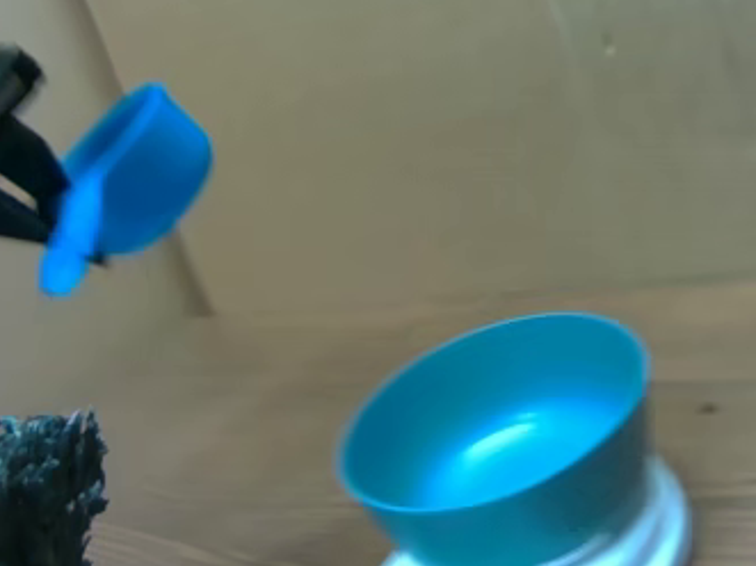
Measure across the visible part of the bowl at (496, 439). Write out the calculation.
Physical size ≈ 15.9 cm
Edge pixels: (341, 449), (645, 449)
Apparent size = 645 - 341 = 304 px
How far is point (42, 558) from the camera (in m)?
0.083
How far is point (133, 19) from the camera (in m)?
0.932
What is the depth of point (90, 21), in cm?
98.2
